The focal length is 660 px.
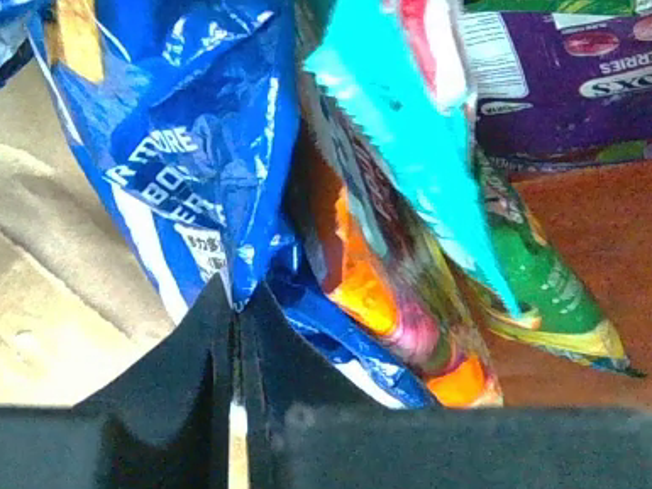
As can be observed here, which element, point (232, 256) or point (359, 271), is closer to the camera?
point (232, 256)

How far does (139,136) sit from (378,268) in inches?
2.50

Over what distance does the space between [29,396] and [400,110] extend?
0.500 ft

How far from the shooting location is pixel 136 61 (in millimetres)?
94

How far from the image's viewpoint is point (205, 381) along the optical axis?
0.088m

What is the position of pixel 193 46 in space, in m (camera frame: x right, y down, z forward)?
(-0.019, -0.029, 0.092)

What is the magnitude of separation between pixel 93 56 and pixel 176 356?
0.048 meters

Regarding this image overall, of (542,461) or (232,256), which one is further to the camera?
(232,256)

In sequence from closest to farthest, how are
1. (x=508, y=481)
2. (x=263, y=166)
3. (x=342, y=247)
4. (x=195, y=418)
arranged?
(x=508, y=481), (x=195, y=418), (x=263, y=166), (x=342, y=247)

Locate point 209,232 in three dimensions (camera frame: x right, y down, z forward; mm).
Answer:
(-22, -2, 121)

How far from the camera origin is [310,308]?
14.4 cm

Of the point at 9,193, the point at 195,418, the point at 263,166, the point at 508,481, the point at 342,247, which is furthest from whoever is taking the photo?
the point at 9,193

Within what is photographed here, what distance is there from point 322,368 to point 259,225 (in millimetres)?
28

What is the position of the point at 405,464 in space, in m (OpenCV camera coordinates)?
(0.004, 0.011, 0.034)

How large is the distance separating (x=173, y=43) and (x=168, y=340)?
0.046m

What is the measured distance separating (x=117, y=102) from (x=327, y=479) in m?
0.085

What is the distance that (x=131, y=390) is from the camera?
0.084m

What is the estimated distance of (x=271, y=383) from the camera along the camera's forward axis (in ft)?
0.289

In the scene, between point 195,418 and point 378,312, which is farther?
point 378,312

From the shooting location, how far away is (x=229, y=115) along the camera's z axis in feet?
0.329

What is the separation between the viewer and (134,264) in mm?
213

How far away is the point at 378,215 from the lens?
6.15 inches

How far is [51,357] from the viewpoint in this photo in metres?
0.193
